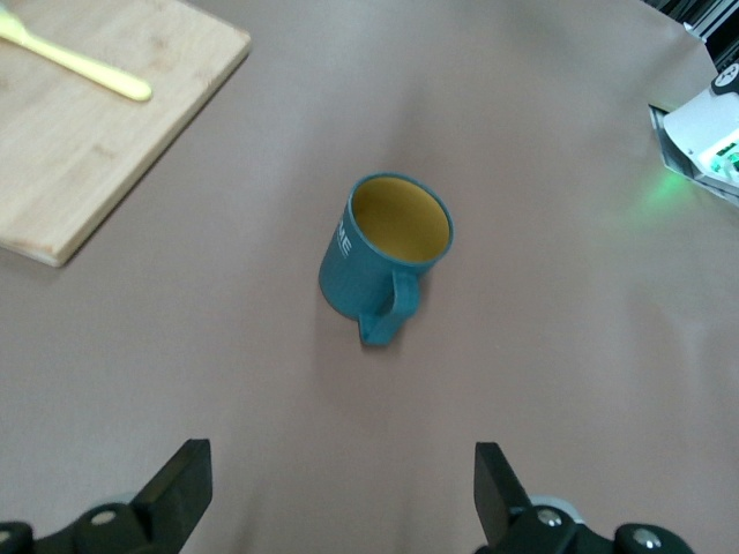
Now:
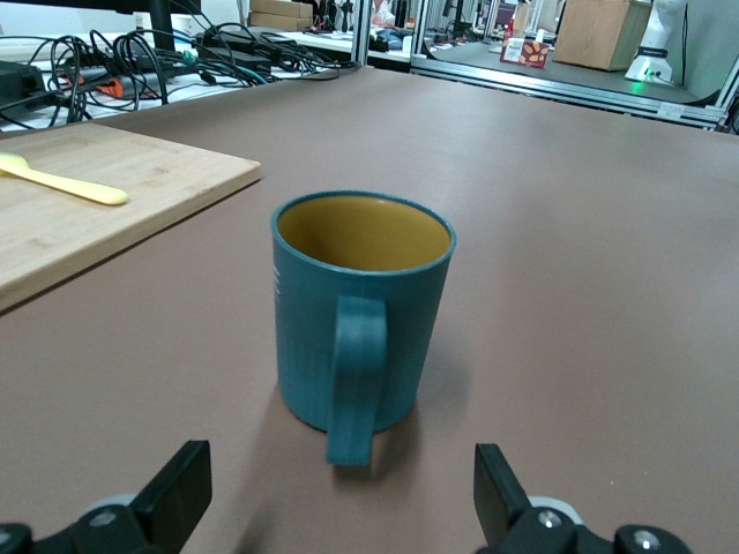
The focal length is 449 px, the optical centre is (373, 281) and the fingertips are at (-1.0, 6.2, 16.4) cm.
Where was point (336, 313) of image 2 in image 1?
[392, 284]
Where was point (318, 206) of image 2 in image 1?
[373, 184]
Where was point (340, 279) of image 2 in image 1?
[395, 264]
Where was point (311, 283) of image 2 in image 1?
[375, 262]
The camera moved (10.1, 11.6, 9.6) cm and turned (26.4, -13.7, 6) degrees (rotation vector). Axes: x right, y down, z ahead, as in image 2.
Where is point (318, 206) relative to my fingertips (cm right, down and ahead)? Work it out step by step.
Same point in image 1: (373, 184)
Lens distortion: small
Without the rotation = (373, 184) rotated by (-26.4, 13.7, -6) degrees = (485, 390)
Parallax in y = 390 - 206 = 184 px
Pixels from centre = 390 - 281 = 109 px
Depth = (focal length * move down - pixels from centre * move ahead) / parallax = (449 * 11.6 - 109 * 9.6) / 184 = (5208.4 - 1046.4) / 184 = 4162 / 184 = 22.6 cm
Right of the camera = (x - centre x) * depth / focal length = (318 - 373) * 22.6 / 449 = -2.8 cm
Down from the camera = (y - centre y) * depth / focal length = (206 - 281) * 22.6 / 449 = -3.8 cm
Offset = (right, down, depth) - fingertips = (-2.8, -3.8, 22.6) - (-1.0, 6.2, 16.4) = (-1.8, -10.0, 6.2) cm
Between the fingers? no
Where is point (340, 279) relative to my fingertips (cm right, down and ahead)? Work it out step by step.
Same point in image 1: (395, 264)
Lens distortion: small
Without the rotation = (395, 264) rotated by (-26.4, 13.7, -6) degrees = (525, 479)
Parallax in y = 479 - 279 = 200 px
Pixels from centre = 479 - 281 = 198 px
Depth = (focal length * move down - pixels from centre * move ahead) / parallax = (449 * 11.6 - 198 * 9.6) / 200 = (5208.4 - 1900.8) / 200 = 3307.6 / 200 = 16.5 cm
Right of the camera = (x - centre x) * depth / focal length = (340 - 373) * 16.5 / 449 = -1.2 cm
Down from the camera = (y - centre y) * depth / focal length = (279 - 281) * 16.5 / 449 = -0.1 cm
Offset = (right, down, depth) - fingertips = (-1.2, -0.1, 16.5) - (-1.0, 6.2, 16.4) = (-0.2, -6.3, 0.1) cm
Between the fingers? no
